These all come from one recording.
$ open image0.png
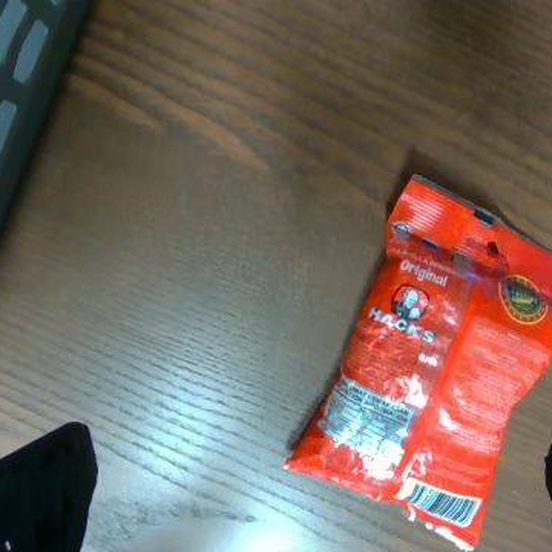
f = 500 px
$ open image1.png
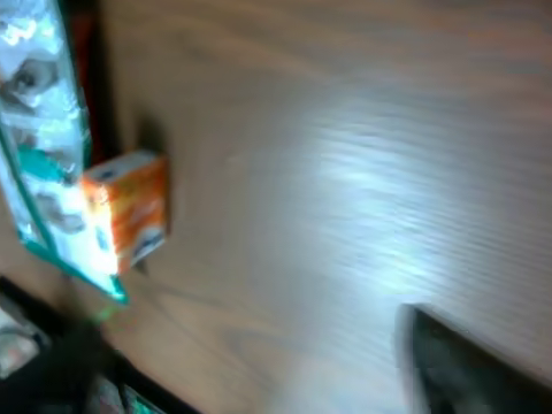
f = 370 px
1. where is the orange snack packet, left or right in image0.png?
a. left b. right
b.
